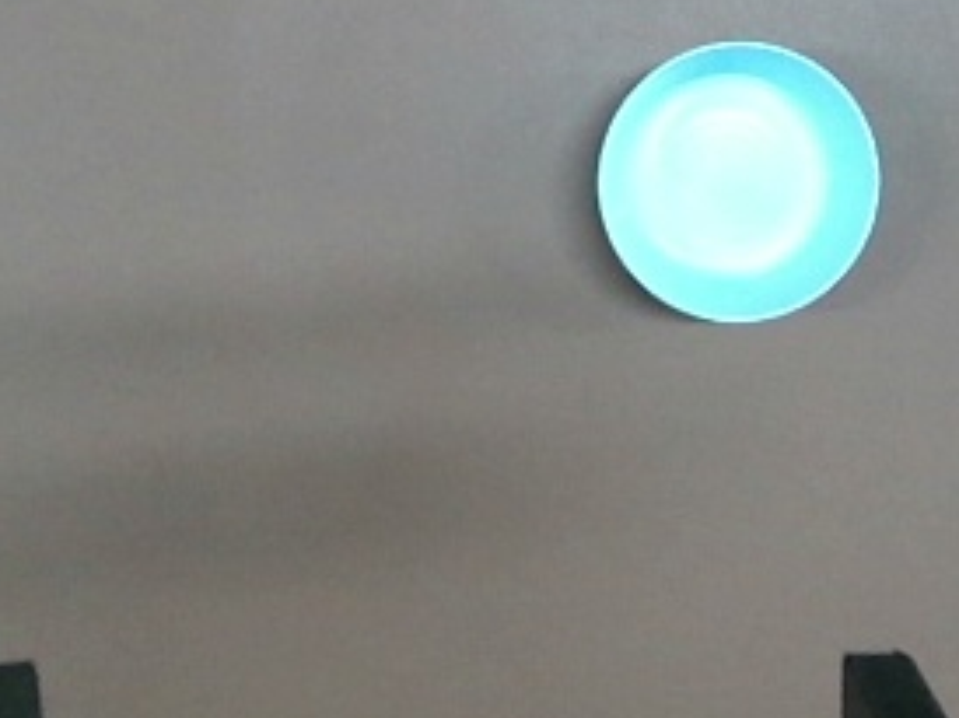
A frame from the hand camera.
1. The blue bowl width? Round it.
5 inches
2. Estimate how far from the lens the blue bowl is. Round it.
24 inches
